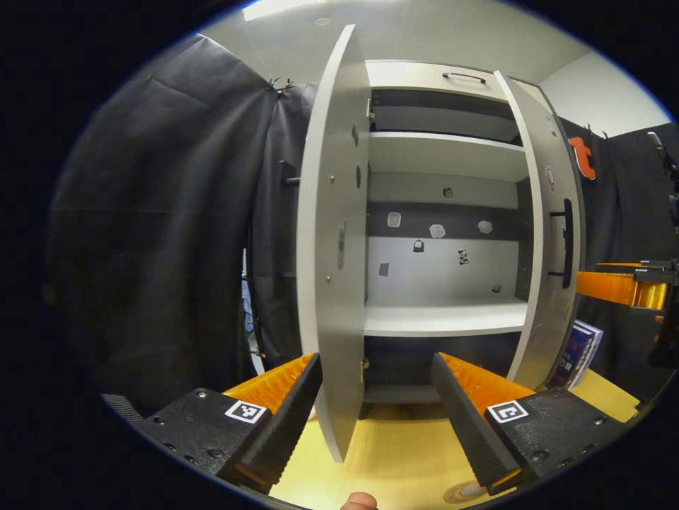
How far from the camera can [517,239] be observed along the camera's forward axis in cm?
54.3

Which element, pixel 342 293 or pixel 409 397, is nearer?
pixel 342 293

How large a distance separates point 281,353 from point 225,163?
77.3 cm

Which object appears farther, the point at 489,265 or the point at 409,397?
the point at 489,265

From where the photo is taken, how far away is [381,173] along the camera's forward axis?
0.64m

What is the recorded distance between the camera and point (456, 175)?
1.909 ft

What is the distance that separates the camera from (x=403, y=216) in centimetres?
63.6

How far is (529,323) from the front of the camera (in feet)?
1.04

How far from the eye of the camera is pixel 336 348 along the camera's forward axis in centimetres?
21.6

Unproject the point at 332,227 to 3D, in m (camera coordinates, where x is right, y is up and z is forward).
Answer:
(-0.006, 0.028, 0.201)

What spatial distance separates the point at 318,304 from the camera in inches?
6.74

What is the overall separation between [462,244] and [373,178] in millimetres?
352

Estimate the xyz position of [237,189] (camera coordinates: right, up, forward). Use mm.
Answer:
(-347, 242, 672)

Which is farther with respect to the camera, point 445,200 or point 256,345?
point 256,345

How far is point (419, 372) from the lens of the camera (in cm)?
45.7

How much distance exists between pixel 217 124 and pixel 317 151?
0.66m

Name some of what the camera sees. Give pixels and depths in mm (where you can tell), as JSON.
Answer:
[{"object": "cabinet", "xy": [446, 213], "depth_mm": 601}, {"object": "visible shelves", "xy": [446, 317], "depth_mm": 411}, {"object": "table", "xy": [393, 453]}, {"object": "coaster", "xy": [460, 490]}]

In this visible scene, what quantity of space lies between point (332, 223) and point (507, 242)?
2.055ft
